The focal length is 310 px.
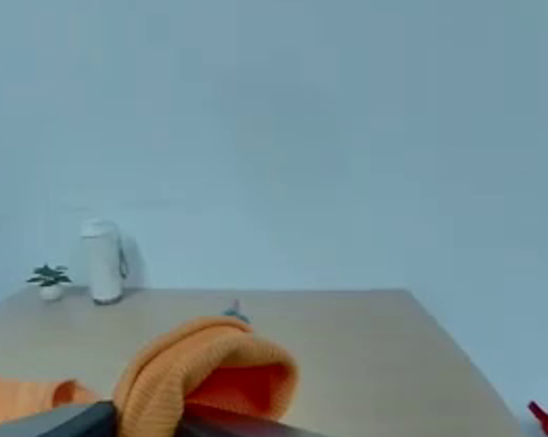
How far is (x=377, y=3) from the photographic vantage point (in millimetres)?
645

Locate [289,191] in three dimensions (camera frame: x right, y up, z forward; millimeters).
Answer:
(33, 57, 697)

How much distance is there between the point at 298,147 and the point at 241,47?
0.794ft

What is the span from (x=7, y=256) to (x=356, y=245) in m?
0.960

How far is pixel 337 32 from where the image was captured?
0.653m

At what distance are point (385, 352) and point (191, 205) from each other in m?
0.475

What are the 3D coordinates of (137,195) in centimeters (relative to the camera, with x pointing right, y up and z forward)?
(-31.2, 5.9, 69.4)

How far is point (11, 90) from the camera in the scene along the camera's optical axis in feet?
2.109

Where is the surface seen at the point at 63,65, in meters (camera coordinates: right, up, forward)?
(-0.491, 0.410, 0.642)

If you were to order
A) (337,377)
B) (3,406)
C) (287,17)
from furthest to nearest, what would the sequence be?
(287,17), (337,377), (3,406)

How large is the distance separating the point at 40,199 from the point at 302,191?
2.196 feet

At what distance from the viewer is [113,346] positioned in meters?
0.450

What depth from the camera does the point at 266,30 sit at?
2.130 ft

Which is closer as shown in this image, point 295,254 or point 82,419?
point 82,419

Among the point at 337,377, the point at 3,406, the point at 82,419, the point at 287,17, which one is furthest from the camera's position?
the point at 287,17

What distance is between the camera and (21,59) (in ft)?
2.074

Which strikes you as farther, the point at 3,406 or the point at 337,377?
the point at 337,377

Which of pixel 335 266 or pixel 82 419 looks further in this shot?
pixel 335 266

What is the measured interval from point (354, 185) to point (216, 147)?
0.297m

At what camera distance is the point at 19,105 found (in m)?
0.650

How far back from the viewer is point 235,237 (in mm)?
710

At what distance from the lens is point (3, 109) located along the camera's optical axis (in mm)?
650

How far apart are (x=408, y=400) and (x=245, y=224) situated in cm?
45.6
